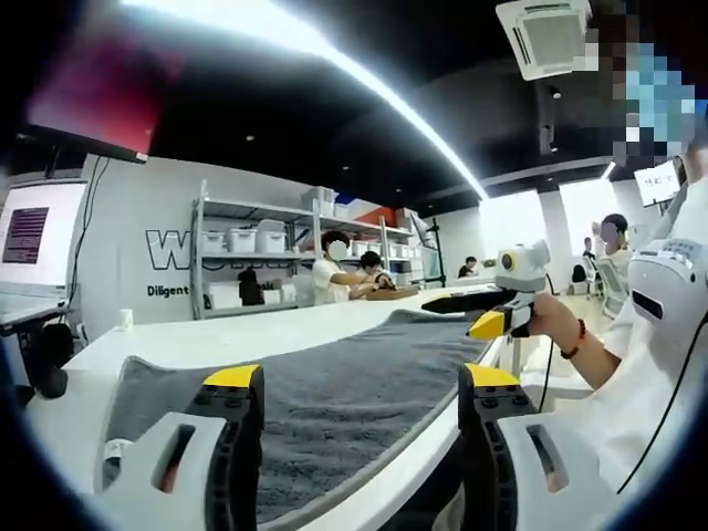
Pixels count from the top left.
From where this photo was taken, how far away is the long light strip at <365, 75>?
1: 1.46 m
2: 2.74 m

1

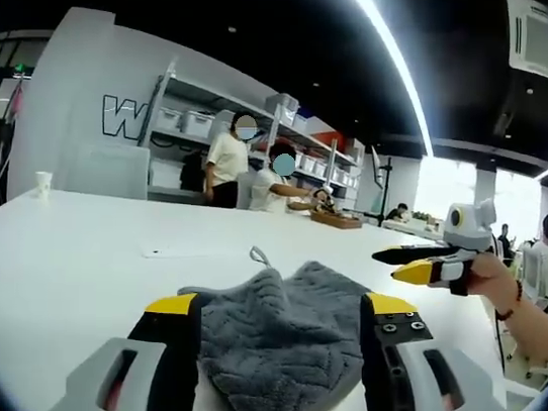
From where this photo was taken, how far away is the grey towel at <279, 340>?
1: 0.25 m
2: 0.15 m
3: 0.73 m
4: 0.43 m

2

